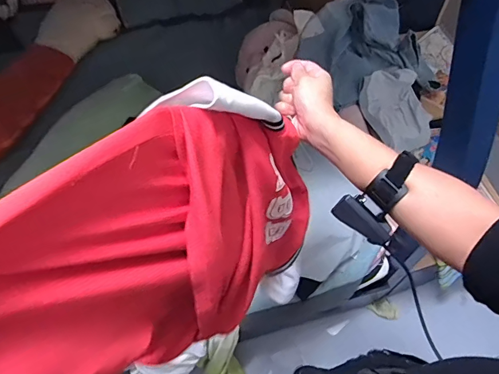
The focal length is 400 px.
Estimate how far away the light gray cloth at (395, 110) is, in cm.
118.5
